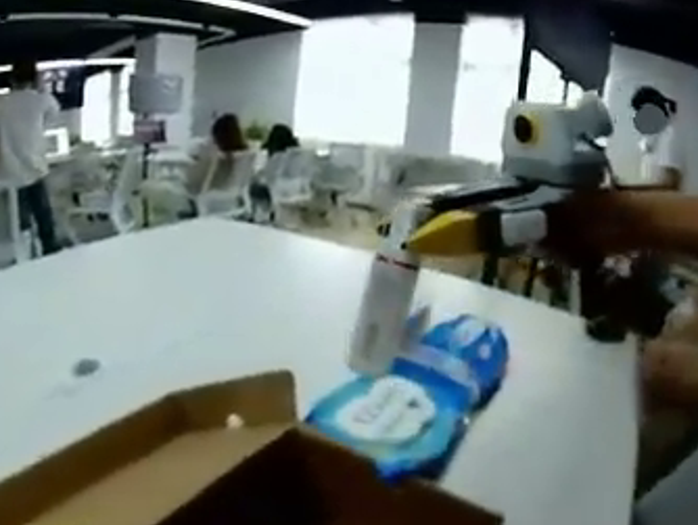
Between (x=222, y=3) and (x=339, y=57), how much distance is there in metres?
1.56

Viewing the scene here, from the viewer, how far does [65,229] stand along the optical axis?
2.19m

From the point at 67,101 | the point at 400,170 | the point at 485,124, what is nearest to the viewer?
the point at 67,101

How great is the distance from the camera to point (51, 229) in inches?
87.10

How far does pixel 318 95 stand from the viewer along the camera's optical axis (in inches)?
205.59

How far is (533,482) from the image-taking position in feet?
1.17

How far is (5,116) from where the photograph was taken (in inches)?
71.32

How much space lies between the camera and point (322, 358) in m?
0.55

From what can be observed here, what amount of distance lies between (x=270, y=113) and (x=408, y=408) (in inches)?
223.89

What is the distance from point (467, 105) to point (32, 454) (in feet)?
15.79

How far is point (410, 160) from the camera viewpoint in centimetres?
480.3

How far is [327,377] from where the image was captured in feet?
1.68

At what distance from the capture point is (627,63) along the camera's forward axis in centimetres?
330.7

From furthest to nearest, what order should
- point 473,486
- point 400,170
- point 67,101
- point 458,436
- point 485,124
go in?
point 400,170, point 485,124, point 67,101, point 458,436, point 473,486

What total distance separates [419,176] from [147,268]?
422.7cm

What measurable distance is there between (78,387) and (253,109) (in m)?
5.77

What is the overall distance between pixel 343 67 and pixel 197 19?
2.07 metres

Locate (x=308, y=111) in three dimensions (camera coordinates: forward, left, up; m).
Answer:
(5.325, 0.493, 1.905)

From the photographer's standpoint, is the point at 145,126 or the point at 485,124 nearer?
the point at 145,126

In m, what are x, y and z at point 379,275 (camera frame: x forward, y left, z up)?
(0.290, -0.020, -0.008)

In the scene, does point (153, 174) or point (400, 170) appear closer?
point (153, 174)

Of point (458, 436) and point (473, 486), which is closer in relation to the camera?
point (473, 486)

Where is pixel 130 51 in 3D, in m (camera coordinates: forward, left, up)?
(5.572, 3.199, 3.342)
